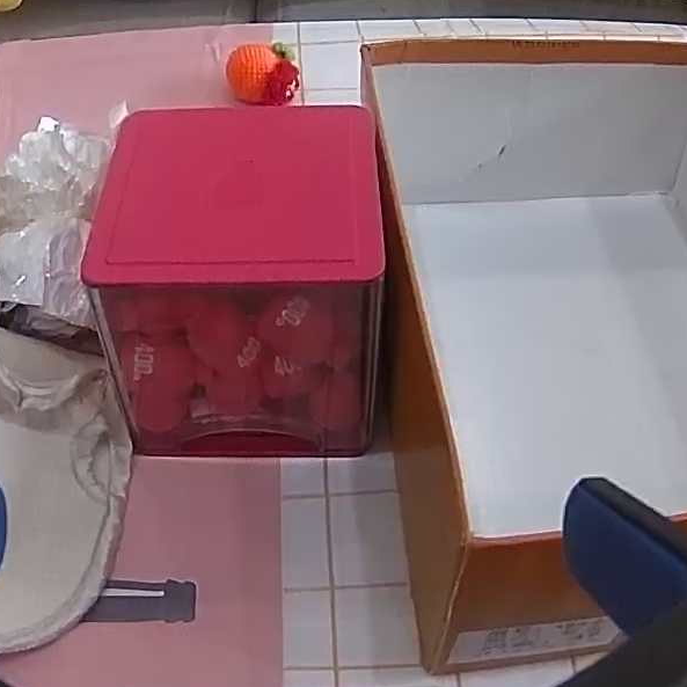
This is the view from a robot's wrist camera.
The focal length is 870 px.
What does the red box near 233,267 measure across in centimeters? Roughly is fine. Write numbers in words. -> Eleven centimetres.
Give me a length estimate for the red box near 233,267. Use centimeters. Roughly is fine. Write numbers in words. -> Sixteen centimetres.
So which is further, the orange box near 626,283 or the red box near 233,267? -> The orange box.
